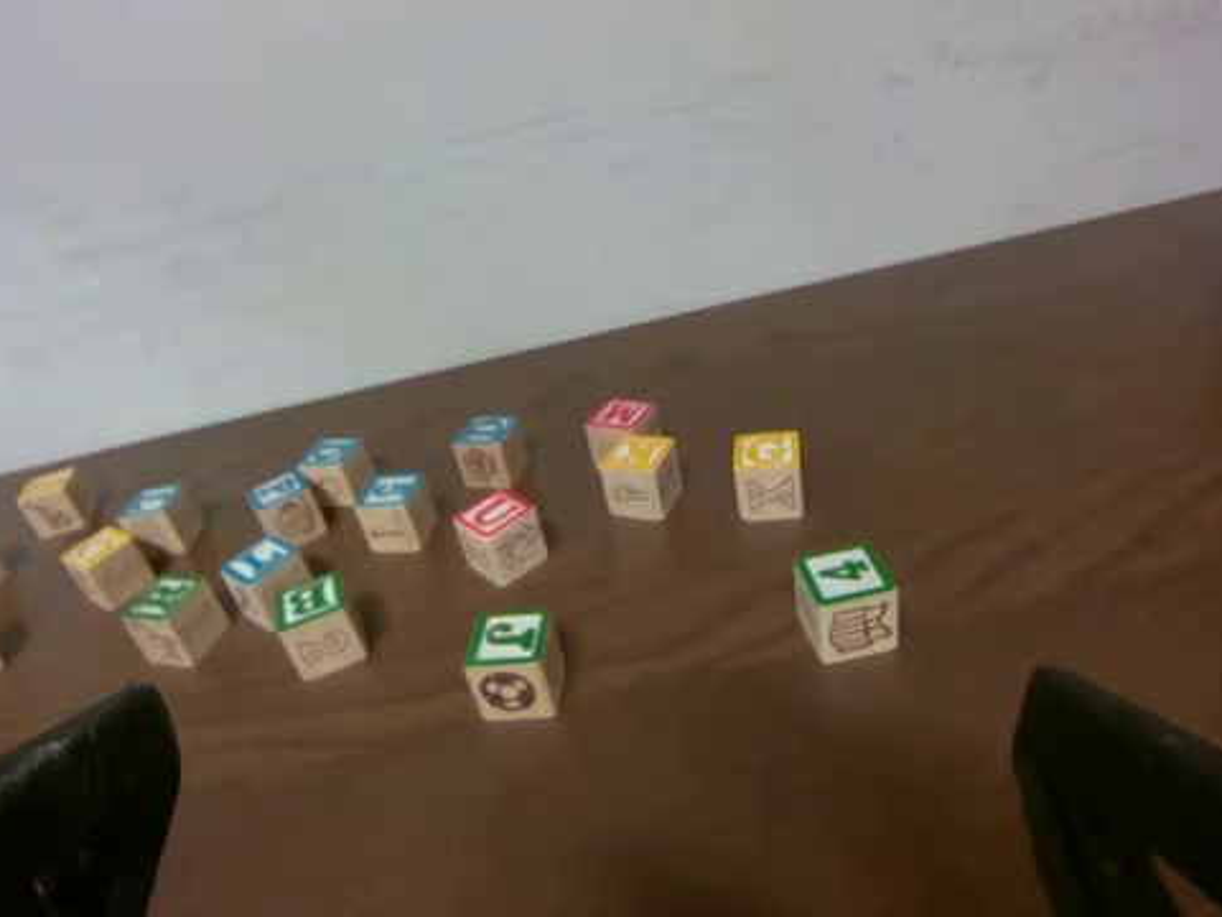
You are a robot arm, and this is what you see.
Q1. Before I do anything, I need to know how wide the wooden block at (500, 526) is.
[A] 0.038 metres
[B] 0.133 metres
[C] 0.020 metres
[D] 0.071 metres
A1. A

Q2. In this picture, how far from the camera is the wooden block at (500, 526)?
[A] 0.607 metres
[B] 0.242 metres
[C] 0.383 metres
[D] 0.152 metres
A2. C

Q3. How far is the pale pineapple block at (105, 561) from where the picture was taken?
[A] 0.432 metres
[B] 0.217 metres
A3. A

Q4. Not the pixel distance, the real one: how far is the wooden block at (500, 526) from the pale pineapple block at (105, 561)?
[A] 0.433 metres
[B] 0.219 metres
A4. B

